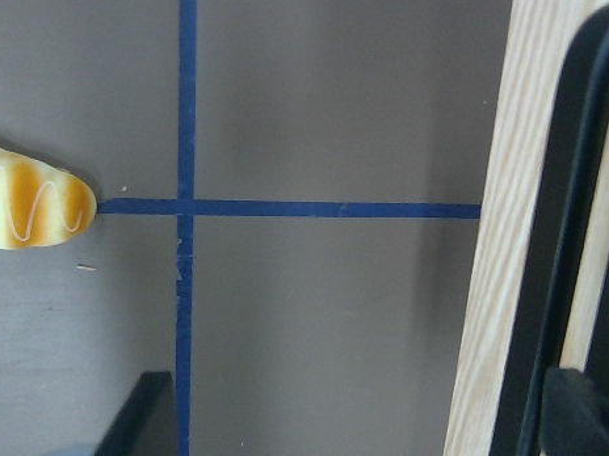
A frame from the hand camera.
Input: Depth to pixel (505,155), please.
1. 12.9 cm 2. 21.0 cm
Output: 2.
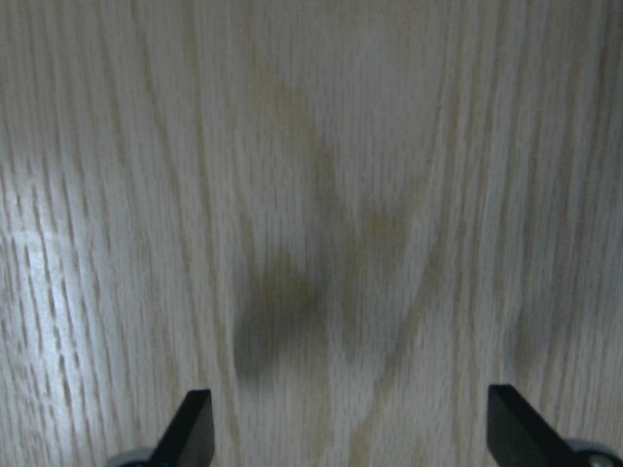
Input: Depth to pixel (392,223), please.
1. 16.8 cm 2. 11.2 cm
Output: 1.
